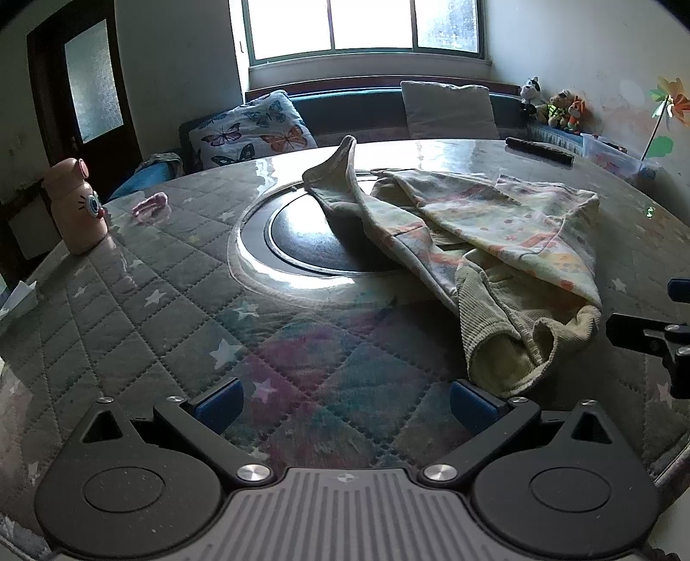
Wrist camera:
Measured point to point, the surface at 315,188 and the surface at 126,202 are 0.45 metres apart.
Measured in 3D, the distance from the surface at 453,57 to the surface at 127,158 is 2.77 metres.
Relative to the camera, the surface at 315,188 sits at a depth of 0.42 metres.
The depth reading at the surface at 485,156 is 0.53 metres.
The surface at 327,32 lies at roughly 1.94 metres from the camera.
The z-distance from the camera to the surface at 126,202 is 0.54 metres.
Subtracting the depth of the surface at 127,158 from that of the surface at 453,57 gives 0.30 metres.
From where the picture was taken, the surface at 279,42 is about 1.94 metres away.
